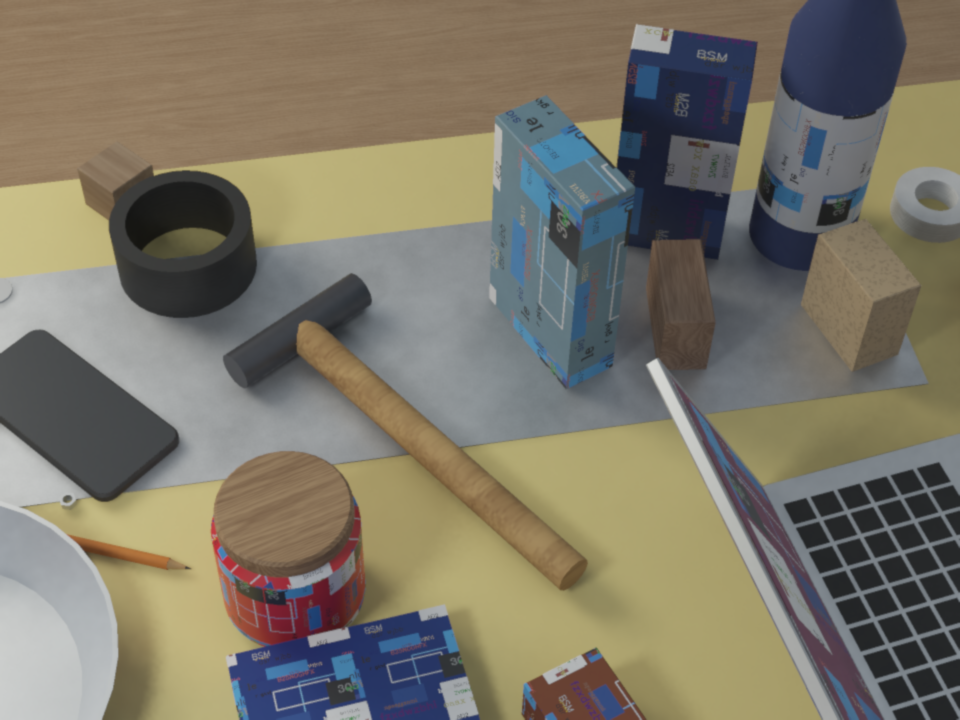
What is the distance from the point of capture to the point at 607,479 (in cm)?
107.8

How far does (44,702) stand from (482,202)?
490 millimetres

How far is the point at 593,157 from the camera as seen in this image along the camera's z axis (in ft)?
3.335

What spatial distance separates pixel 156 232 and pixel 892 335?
20.78 inches

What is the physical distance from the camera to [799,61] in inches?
42.09

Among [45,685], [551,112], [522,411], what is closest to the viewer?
[45,685]

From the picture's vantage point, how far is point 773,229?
1180mm

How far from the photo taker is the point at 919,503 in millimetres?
1054

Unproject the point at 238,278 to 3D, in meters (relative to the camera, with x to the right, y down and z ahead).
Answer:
(-0.169, -0.057, 1.157)

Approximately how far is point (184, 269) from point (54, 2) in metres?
1.622

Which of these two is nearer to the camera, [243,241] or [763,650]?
[763,650]

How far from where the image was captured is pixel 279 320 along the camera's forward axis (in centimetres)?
112.6

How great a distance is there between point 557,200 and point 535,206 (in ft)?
0.110

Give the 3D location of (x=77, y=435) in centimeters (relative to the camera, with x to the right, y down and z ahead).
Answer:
(-26.4, 4.9, 108.2)

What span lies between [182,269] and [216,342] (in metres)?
0.058

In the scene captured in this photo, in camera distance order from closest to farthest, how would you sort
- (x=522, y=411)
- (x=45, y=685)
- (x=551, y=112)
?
1. (x=45, y=685)
2. (x=551, y=112)
3. (x=522, y=411)

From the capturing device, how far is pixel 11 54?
2.513 m

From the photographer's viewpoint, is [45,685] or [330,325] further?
[330,325]

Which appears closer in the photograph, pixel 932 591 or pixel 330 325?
pixel 932 591

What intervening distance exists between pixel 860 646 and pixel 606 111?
5.131 feet

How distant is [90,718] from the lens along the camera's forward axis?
928mm

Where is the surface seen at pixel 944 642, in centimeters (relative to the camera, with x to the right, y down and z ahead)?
(27.9, 17.0, 99.1)

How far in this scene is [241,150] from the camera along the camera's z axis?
2389 millimetres
